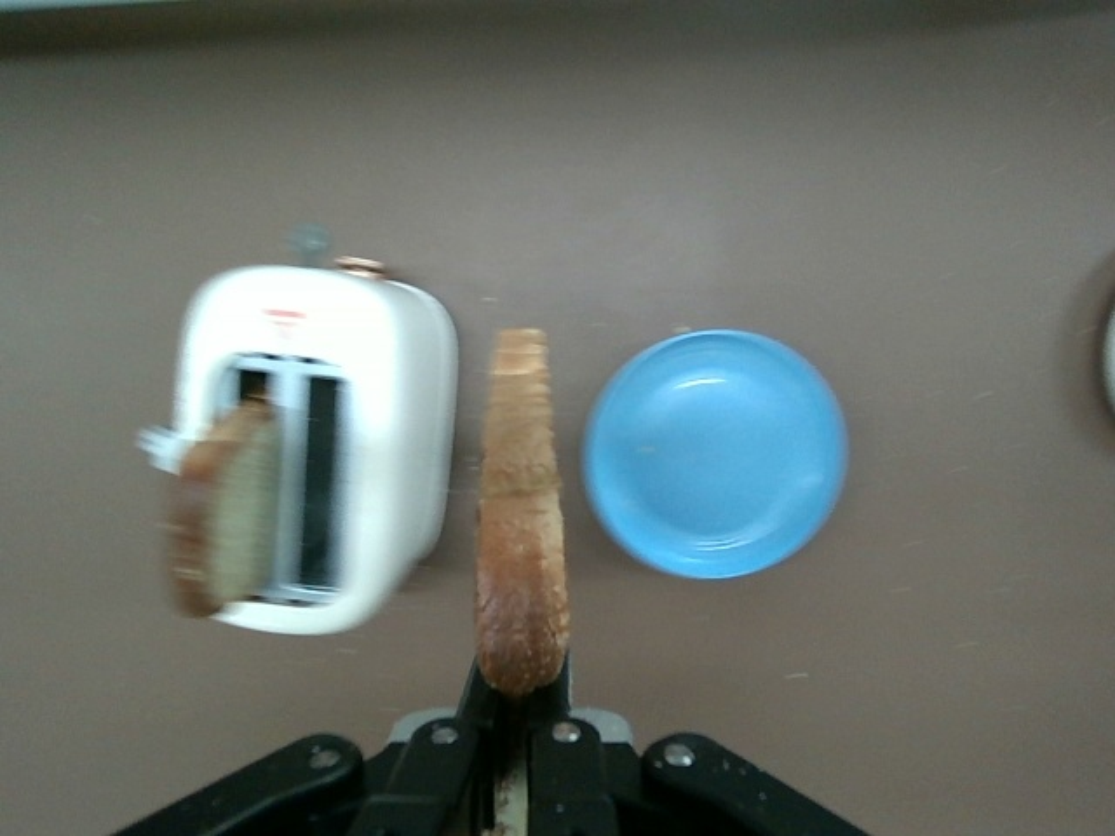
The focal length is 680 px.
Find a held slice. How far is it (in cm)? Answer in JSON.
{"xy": [523, 523], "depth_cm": 13.6}
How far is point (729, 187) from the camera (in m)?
0.522
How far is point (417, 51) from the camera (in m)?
0.510
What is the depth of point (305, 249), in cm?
39.1
